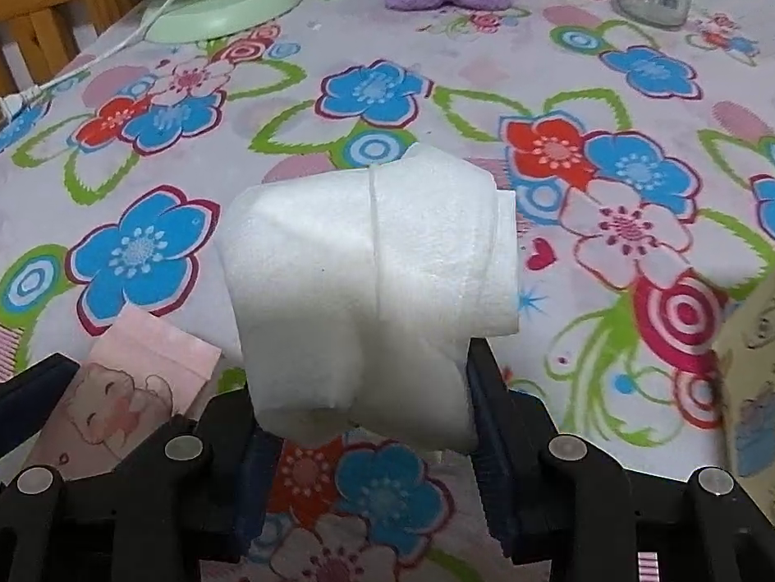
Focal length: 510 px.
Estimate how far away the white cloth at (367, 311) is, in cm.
10.9
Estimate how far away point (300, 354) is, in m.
0.091
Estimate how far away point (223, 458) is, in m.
0.077
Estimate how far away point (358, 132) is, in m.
0.292
